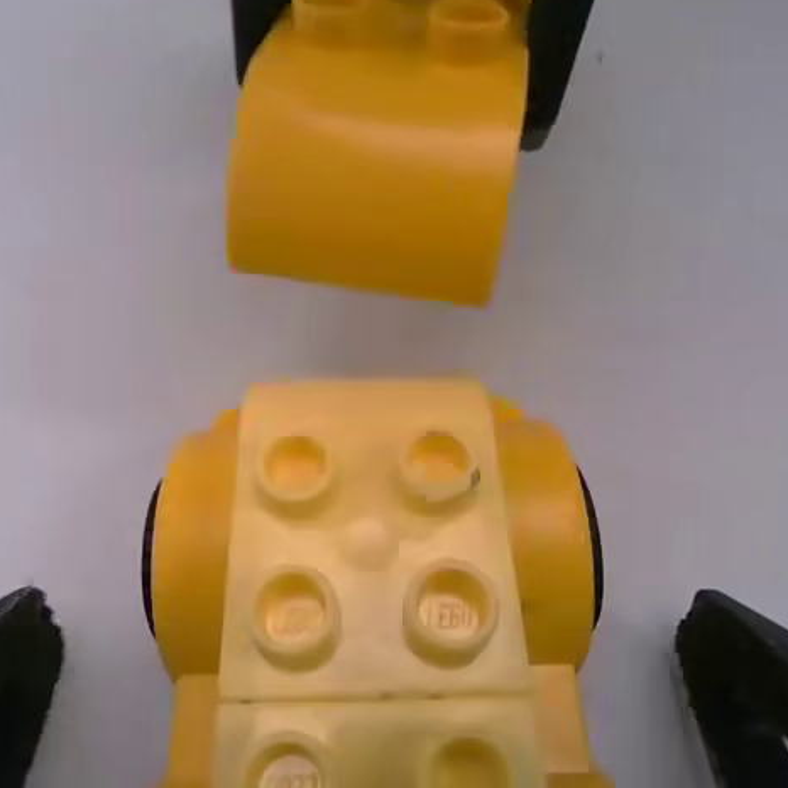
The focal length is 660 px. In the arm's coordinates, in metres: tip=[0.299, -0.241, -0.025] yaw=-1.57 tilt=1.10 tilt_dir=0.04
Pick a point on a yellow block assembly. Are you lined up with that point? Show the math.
Yellow block assembly: at (369, 575)
Spot straight below the gripper: (362, 628)
Gap right in the picture ≈ 0.003 m
Gap up in the picture ≈ -0.002 m
Picture right, in the arm's axes = (cos(yaw), sin(yaw)) = (cos(-1.57), sin(-1.57)) = (0.001, -1.000)
Picture up, in the arm's axes = (-sin(yaw), cos(yaw)) = (1.000, 0.001)
Move = gap right × picture right + gap up × picture up = 0.003 × (0.001, -1.000) + (-0.002) × (1.000, 0.001) = (-0.002, -0.003) m
Target = tip + move = (0.299, -0.241) + (-0.002, -0.003) = (0.297, -0.244) m
Distance to move = √((-0.002)² + (-0.003)²) = 0.004 m
Lined up (within 0.02 m)? 0.004 < 0.02, so yes
